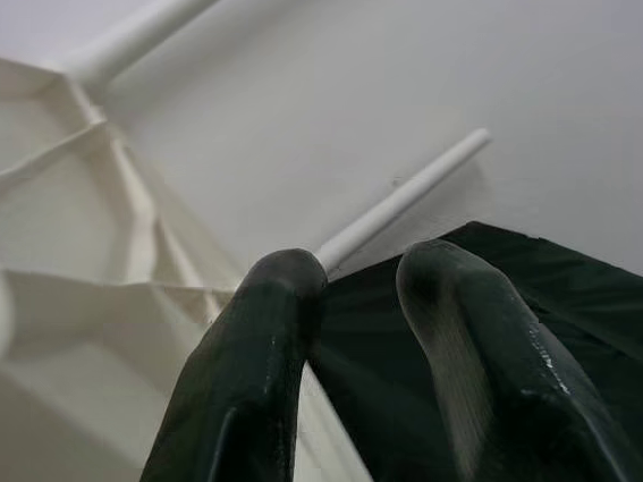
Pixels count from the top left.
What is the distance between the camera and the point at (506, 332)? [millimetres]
Approximately 62 mm.

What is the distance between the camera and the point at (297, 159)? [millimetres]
Approximately 531 mm.

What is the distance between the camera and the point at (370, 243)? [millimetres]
Approximately 593 mm.

